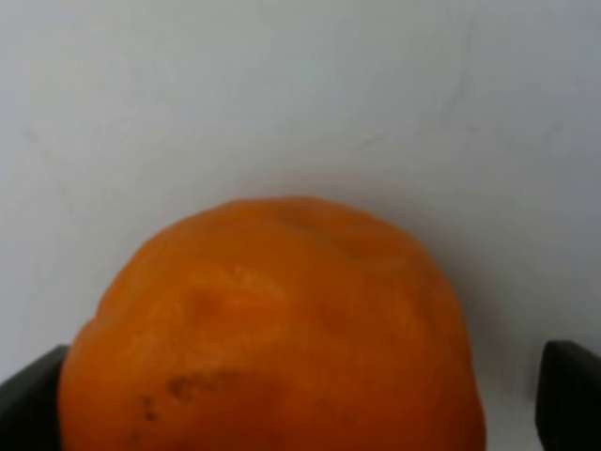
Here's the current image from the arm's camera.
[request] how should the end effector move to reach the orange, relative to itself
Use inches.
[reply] Left 0.3 in / up 1.3 in / back 1.2 in
